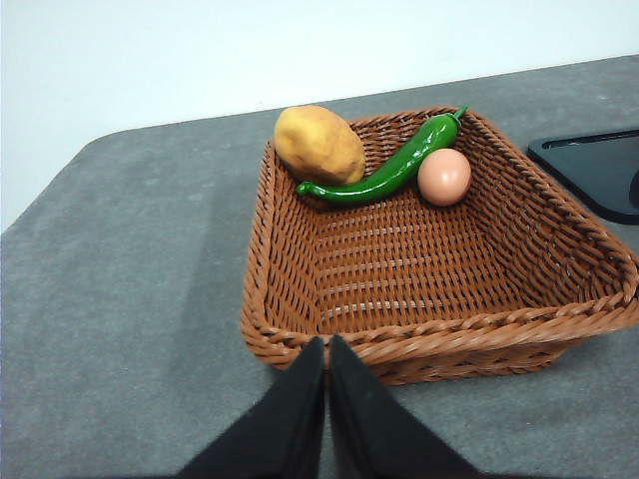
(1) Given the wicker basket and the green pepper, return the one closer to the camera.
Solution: wicker basket
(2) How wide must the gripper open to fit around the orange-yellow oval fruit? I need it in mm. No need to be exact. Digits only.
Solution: 77
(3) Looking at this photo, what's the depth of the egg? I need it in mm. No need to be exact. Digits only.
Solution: 360
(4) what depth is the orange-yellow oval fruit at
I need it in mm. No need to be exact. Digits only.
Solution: 357
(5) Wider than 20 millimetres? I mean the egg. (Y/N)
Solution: Y
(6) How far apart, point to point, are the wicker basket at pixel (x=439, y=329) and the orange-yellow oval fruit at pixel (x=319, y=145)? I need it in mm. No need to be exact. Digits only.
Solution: 202
